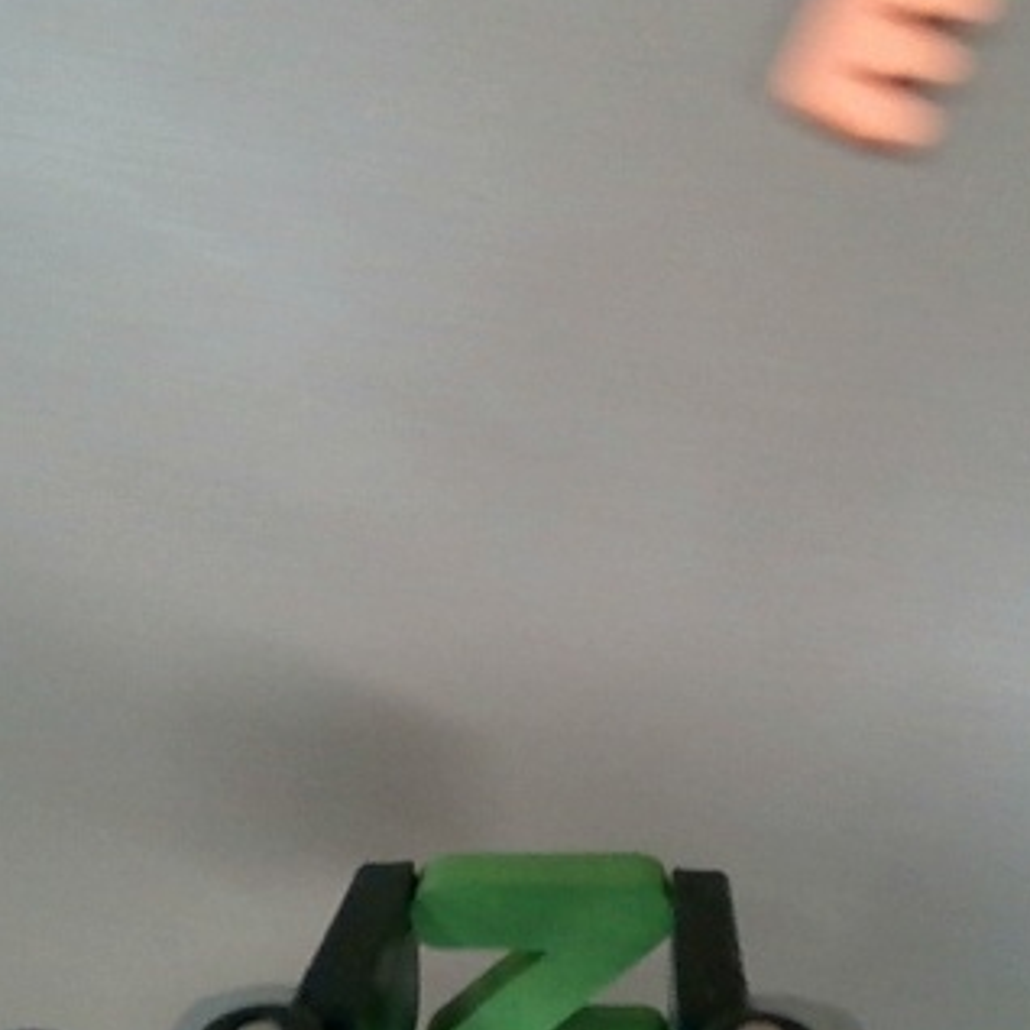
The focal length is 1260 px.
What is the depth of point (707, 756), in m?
0.211
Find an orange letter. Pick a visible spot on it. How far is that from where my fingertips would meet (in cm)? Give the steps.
Where the fingertips would meet: pixel (540, 977), depth ≈ 16.4 cm
Orange letter: pixel (872, 43), depth ≈ 21.0 cm
Forward = object depth - fingertip depth = 21.0 - 16.4 = 4.6 cm
Right of the fingertips ≈ 5.3 cm
Down from the fingertips ≈ -13.9 cm
Distance = √(forward² + right² + down²) = √(4.6² + 5.3² + (-13.9)²) = 15.6 cm
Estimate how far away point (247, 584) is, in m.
0.204
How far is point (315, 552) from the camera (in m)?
0.205
